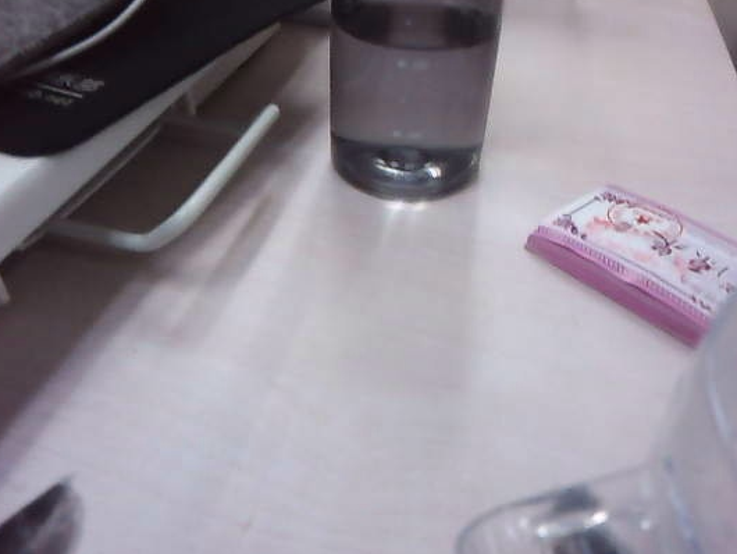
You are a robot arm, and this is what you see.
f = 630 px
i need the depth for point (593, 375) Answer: 20.5 cm
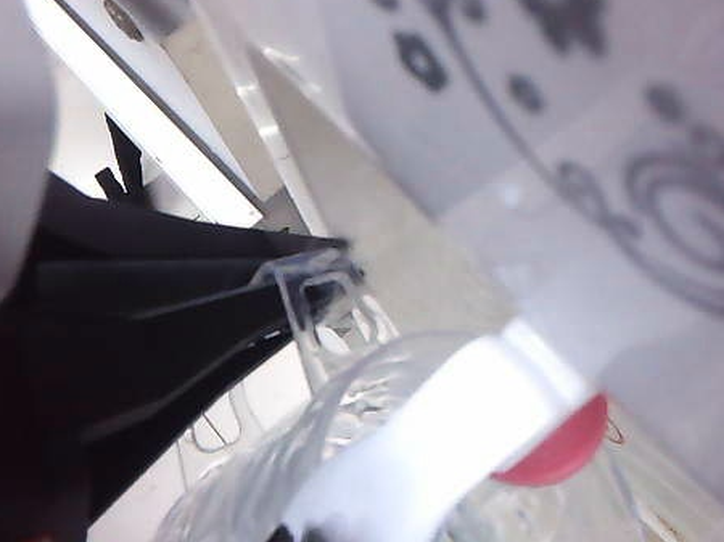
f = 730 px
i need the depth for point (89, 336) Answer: 12.4 cm
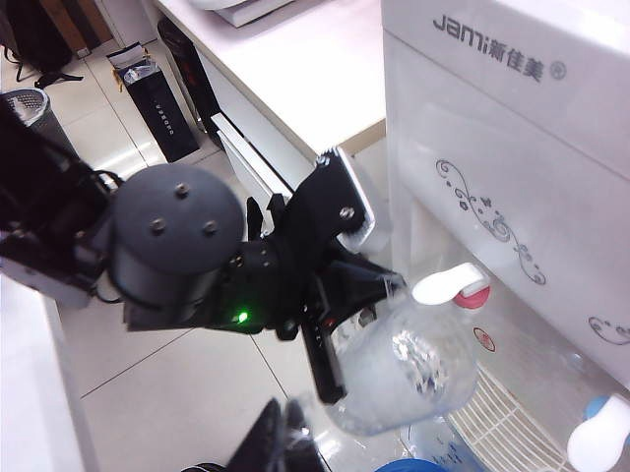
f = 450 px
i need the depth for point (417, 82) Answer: 23.5 cm
